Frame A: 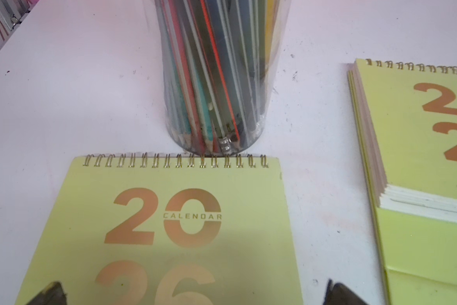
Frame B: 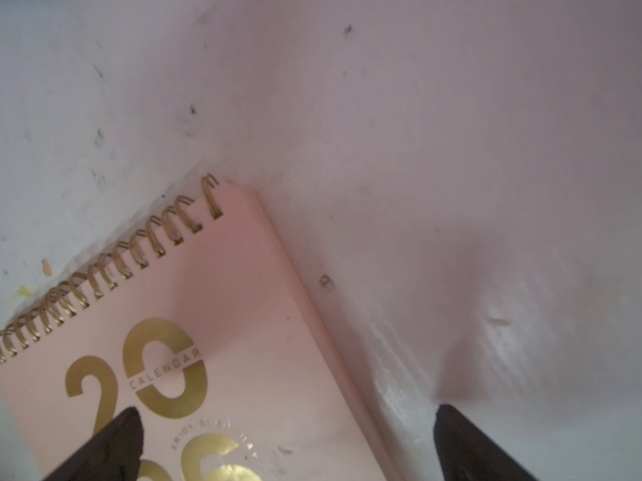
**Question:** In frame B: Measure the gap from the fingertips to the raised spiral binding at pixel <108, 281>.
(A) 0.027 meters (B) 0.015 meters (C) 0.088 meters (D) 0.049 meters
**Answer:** C

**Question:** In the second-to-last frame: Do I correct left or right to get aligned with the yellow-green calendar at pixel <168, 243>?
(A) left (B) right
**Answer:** A

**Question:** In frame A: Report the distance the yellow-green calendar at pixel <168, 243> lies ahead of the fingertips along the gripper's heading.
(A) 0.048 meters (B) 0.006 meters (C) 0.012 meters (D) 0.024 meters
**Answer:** A

